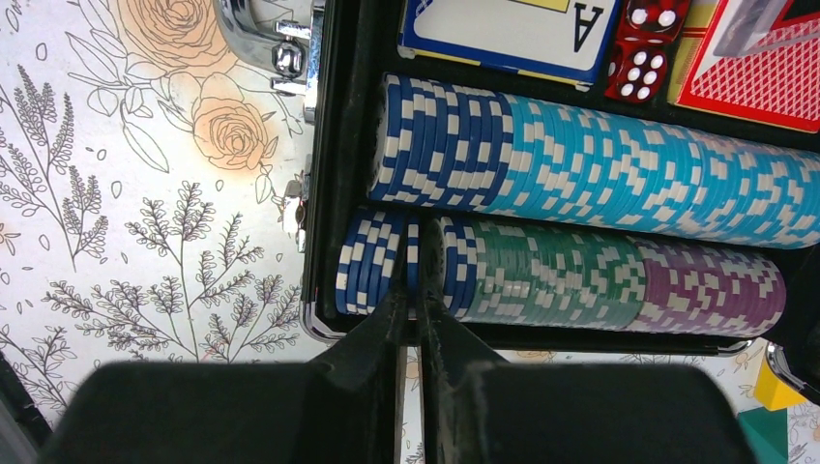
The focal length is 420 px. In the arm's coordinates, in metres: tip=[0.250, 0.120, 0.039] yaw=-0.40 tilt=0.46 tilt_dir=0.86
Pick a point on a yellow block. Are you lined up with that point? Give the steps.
Yellow block: at (776, 393)
Spot straight below the gripper: (411, 288)
Offset right in the picture ≈ 0.227 m
Offset up in the picture ≈ -0.117 m
Picture right, in the arm's axes = (cos(yaw), sin(yaw)) = (cos(-0.40), sin(-0.40)) = (0.921, -0.389)
Picture up, in the arm's axes = (-sin(yaw), cos(yaw)) = (0.389, 0.921)
Move = offset right * picture right + offset up * picture up = 0.227 * (0.921, -0.389) + (-0.117) * (0.389, 0.921) = (0.164, -0.196) m
New position = tip + move = (0.250, 0.120) + (0.164, -0.196) = (0.414, -0.076) m
Length of the move = sqrt(0.164^2 + (-0.196)^2) = 0.256 m
Lined up (within 0.02 m)? 0.256 >= 0.02, so no
